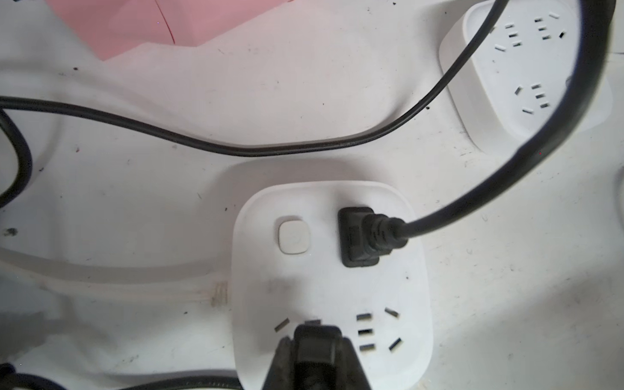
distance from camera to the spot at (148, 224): 158 mm
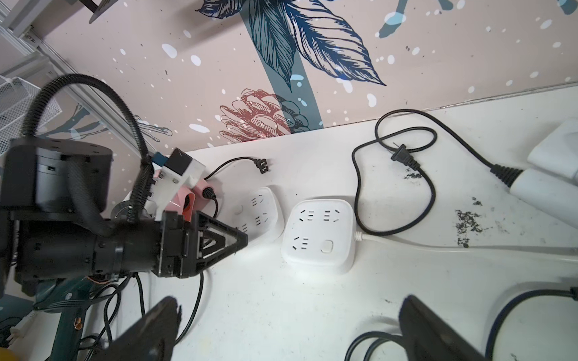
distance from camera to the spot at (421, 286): 252 mm
